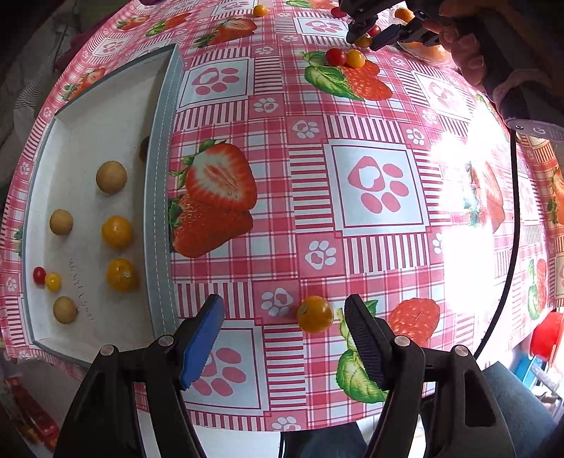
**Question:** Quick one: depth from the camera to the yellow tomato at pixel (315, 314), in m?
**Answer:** 0.114

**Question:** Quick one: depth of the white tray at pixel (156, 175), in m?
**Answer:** 0.120

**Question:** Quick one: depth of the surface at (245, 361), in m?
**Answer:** 0.126

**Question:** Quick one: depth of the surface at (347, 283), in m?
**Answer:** 0.133

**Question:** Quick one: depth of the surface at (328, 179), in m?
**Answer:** 0.143

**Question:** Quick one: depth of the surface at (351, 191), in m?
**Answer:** 0.142

